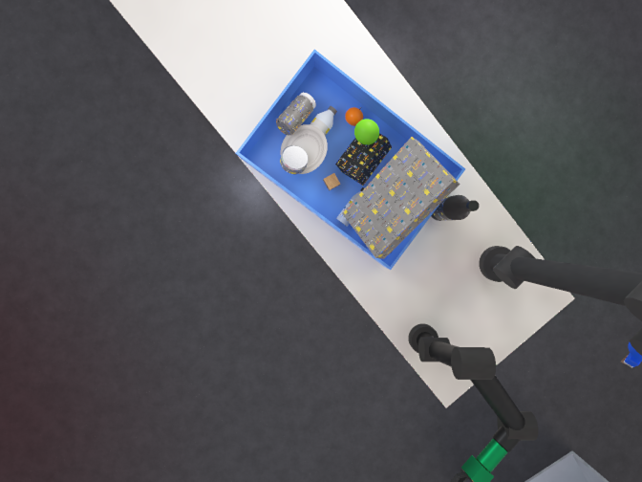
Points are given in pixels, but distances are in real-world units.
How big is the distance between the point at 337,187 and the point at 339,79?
0.346m

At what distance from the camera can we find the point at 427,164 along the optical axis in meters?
1.179

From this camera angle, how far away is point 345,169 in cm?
135.5

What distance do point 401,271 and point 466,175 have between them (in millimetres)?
400

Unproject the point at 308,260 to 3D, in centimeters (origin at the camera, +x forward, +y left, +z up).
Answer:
(209.0, 6.2, -9.6)

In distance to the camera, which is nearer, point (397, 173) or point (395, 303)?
point (397, 173)

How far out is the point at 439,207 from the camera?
4.356ft

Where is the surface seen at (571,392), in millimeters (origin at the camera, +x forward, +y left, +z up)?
(2162, -1309, -790)

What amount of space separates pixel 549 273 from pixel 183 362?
1.693 metres

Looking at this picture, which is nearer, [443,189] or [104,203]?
[443,189]

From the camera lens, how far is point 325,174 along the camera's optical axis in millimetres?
1430

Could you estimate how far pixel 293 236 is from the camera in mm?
2083

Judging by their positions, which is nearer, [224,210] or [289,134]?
[289,134]

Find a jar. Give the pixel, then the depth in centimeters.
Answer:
(295, 114), 130.7 centimeters

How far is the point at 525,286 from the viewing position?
1.470 meters

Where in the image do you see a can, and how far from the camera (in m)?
(293, 160), 1.297 m

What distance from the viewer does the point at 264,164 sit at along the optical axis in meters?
1.422

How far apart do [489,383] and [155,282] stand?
1606 millimetres

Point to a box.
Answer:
[363, 159]

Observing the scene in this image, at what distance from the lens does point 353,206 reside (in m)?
1.317
